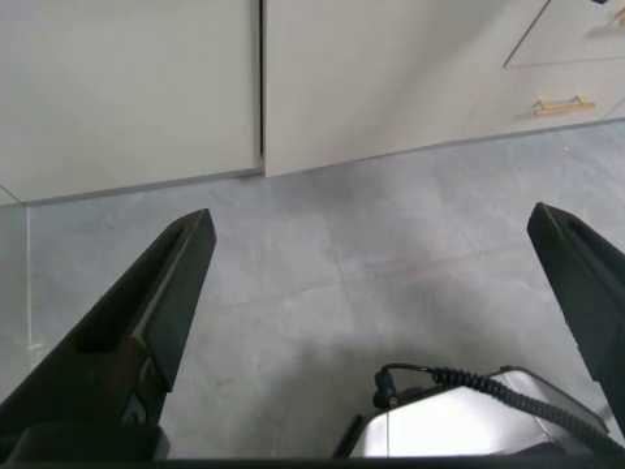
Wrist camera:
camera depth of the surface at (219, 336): 0.812 m
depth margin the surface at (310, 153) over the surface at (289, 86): 0.186 m
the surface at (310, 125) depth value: 0.746 m
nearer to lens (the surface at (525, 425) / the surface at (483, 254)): the surface at (525, 425)
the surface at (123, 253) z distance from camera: 0.851 m
